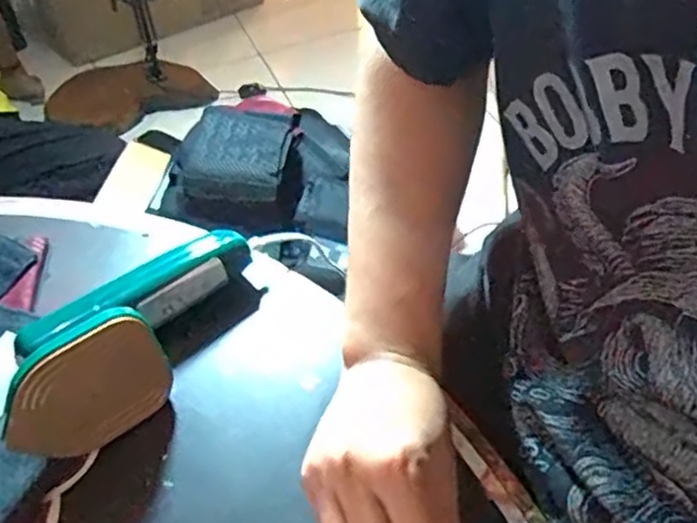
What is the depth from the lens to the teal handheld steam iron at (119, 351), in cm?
44.8
